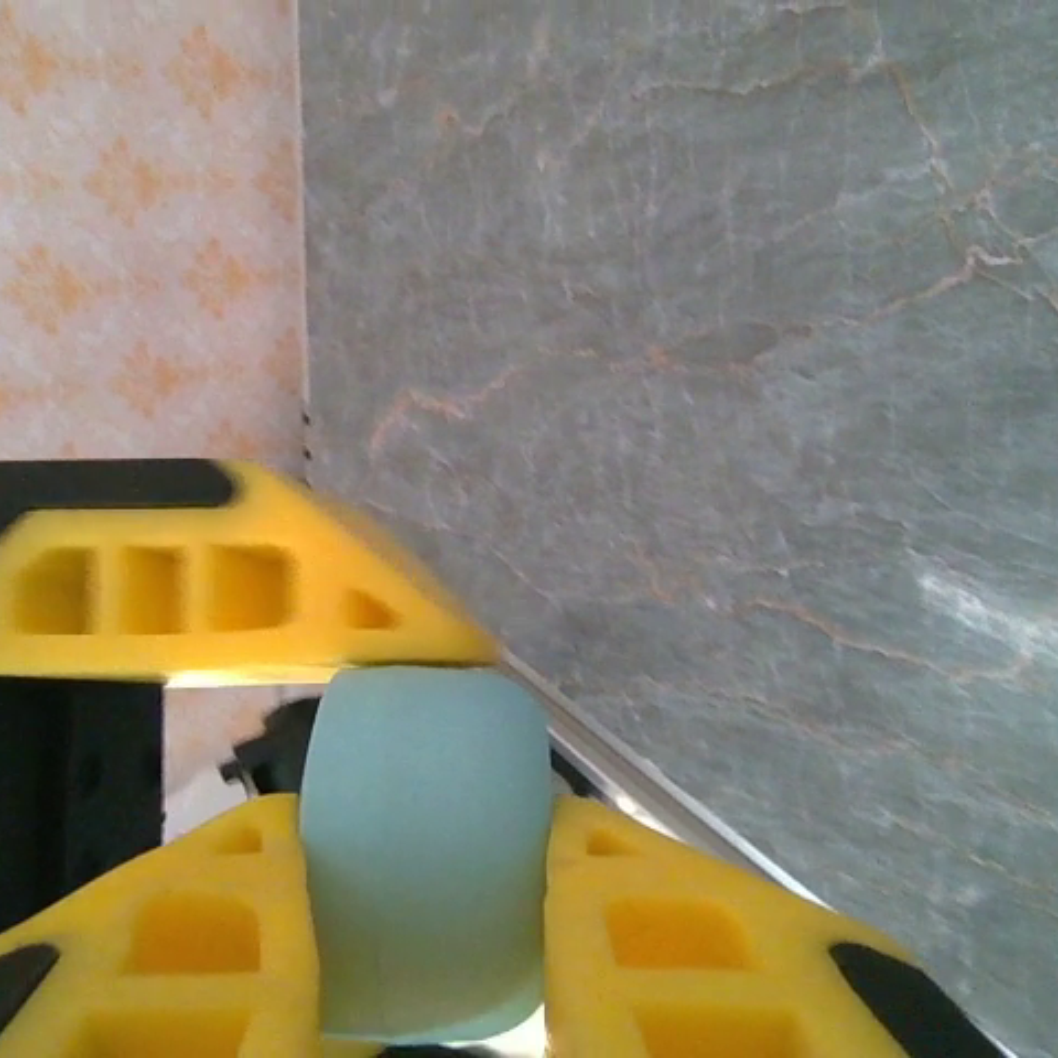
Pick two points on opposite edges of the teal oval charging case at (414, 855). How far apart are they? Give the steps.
Real span ≈ 2.2 cm
Endpoints: (307, 855), (545, 855)
Span in the image = 545 - 307 = 238 px
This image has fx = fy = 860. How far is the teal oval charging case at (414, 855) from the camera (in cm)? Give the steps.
Distance from the camera = focal length · real span / span in the image = 860 · 2.2 / 238 = 7.9 cm
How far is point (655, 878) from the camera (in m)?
0.072
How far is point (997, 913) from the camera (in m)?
0.274
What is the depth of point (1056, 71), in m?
0.215
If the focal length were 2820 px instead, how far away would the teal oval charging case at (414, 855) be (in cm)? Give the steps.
Distance from the camera = focal length · real span / span in the image = 2820 · 2.2 / 238 = 26.1 cm
